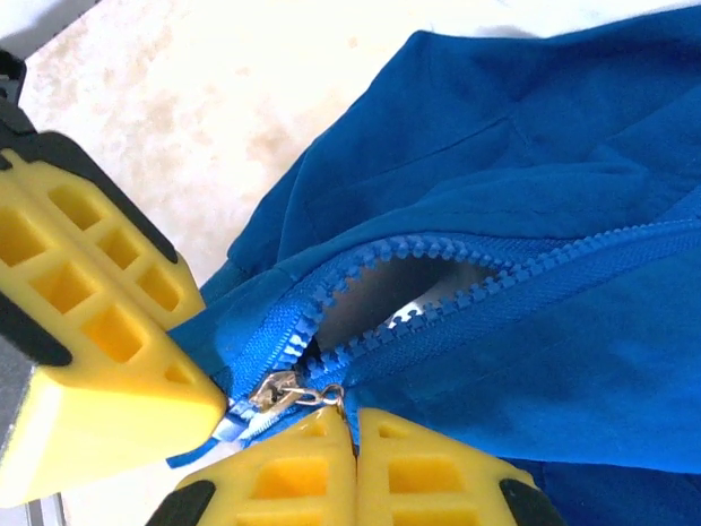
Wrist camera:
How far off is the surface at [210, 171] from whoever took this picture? 28.4 centimetres
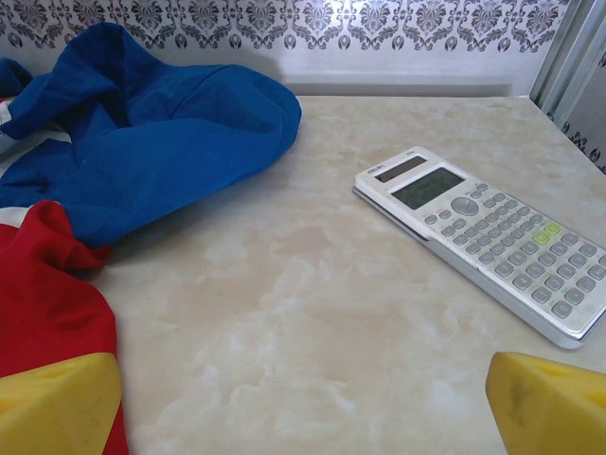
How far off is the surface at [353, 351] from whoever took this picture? 19.3 centimetres
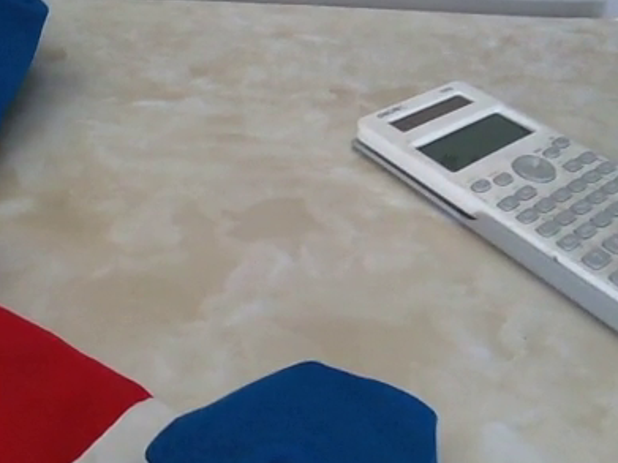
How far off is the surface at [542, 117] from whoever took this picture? 33.4 centimetres
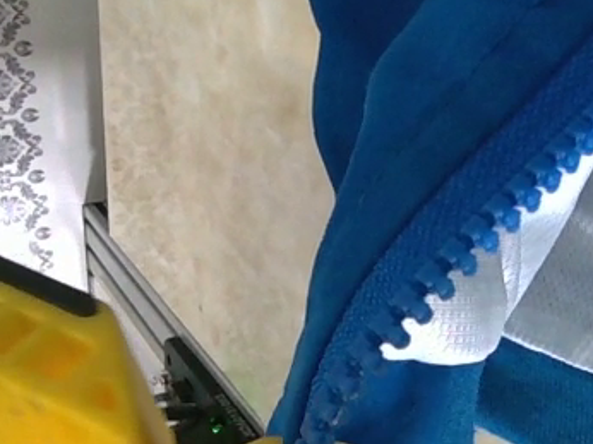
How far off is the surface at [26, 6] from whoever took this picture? 56.1 centimetres
